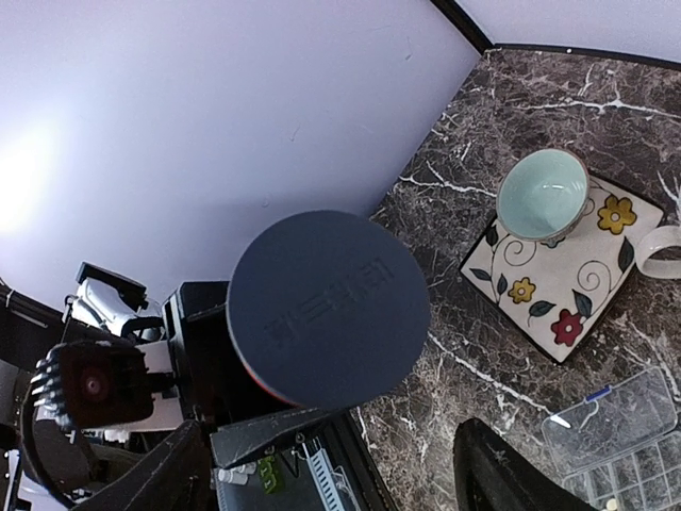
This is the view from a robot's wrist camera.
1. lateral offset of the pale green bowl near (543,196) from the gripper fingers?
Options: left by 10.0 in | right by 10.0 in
right by 10.0 in
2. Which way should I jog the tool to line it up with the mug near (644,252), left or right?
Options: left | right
right
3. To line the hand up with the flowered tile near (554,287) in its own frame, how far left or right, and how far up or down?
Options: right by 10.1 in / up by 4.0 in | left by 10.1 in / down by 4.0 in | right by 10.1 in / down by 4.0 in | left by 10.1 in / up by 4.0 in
right by 10.1 in / down by 4.0 in
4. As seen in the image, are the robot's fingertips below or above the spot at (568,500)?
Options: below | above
above
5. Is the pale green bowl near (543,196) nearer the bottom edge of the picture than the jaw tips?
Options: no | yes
no
